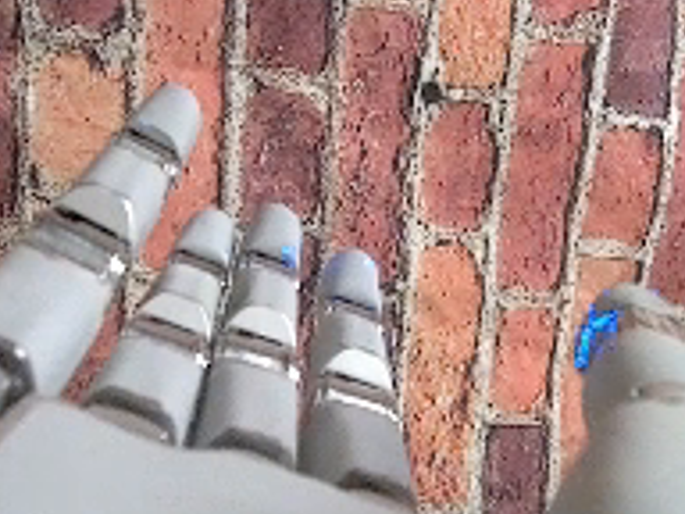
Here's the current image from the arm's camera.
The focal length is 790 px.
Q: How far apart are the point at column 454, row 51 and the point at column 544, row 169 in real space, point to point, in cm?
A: 11.1 centimetres
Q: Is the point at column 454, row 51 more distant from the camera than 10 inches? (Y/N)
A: Y
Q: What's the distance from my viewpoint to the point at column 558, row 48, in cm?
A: 60.2 centimetres
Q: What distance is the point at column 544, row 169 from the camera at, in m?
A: 0.618 metres
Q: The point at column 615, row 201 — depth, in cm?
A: 63.7 centimetres
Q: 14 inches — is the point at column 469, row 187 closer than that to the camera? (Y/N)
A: N
